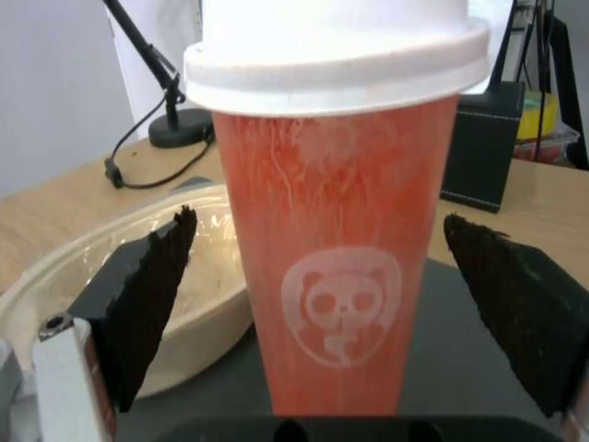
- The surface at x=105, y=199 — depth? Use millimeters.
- 444 mm
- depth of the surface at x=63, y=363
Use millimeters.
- 60 mm
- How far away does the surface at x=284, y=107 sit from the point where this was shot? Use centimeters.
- 6.4 cm
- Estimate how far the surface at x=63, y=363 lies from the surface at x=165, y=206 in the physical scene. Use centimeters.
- 22.8 cm
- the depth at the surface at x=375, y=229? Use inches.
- 2.8 in
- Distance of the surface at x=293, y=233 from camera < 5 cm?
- no
